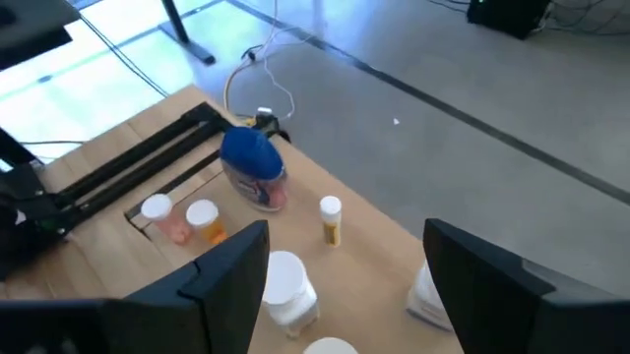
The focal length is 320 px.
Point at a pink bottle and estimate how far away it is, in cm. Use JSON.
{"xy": [156, 209], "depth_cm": 29.2}
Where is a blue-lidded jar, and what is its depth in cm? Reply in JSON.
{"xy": [252, 162], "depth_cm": 29.1}
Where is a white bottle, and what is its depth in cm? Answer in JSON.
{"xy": [289, 296], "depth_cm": 21.9}
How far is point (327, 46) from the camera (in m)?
2.280
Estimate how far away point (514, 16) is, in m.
2.152
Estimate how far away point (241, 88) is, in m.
2.060
